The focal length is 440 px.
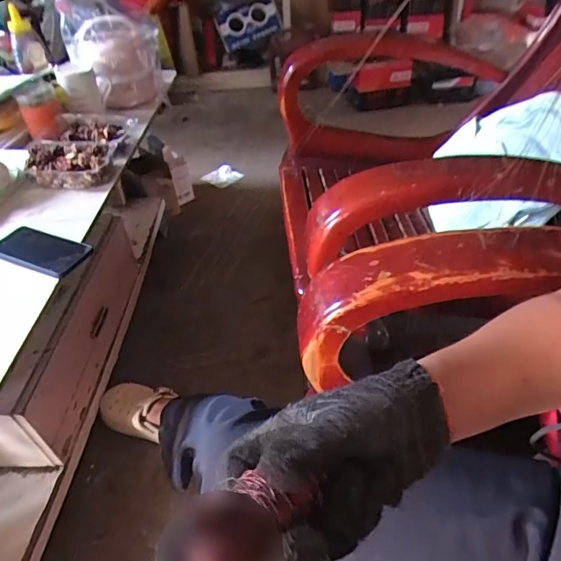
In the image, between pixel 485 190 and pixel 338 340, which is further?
pixel 485 190

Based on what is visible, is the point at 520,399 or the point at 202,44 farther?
the point at 202,44

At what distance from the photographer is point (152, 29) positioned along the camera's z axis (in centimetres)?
100.0

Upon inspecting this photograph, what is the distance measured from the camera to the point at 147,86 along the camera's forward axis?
3.431ft

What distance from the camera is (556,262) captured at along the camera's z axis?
453 mm

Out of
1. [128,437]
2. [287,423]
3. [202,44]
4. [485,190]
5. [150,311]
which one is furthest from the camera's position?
[202,44]

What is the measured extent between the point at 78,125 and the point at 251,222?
0.595 m

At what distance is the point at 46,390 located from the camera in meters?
0.744

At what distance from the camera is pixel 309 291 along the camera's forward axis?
20.43 inches

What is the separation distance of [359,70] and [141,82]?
96.1 cm

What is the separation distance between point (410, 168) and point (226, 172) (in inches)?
40.04

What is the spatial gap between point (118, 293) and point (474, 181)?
30.59 inches

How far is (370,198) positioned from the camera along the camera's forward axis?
1.852 feet

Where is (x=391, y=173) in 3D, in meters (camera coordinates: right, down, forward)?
(0.144, -0.138, 0.570)

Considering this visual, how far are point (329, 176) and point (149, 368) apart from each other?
656 millimetres

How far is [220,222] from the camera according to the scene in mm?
1381

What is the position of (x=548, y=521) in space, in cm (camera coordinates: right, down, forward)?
(24.5, 22.1, 40.4)

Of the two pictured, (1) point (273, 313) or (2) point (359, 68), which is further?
(2) point (359, 68)

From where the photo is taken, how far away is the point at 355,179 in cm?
58.7

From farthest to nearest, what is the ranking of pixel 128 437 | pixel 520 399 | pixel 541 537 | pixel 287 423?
pixel 128 437 > pixel 541 537 > pixel 520 399 > pixel 287 423

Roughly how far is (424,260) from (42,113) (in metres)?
0.822

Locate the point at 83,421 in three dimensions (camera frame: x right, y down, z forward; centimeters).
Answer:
(-37.6, 26.9, 84.3)

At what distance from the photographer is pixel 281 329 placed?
3.730ft
